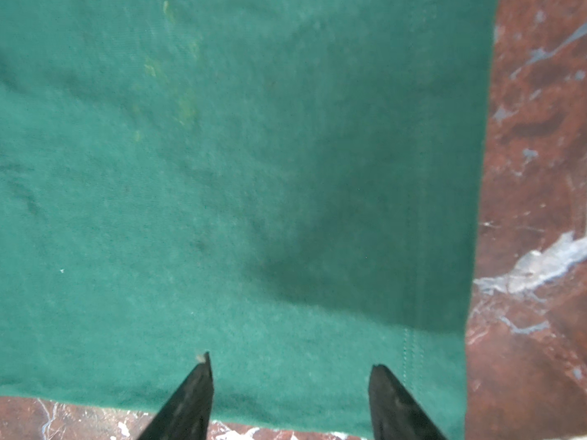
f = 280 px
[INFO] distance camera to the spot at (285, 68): 4 inches
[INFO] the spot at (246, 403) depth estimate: 6 inches
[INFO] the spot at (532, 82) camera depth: 4 inches
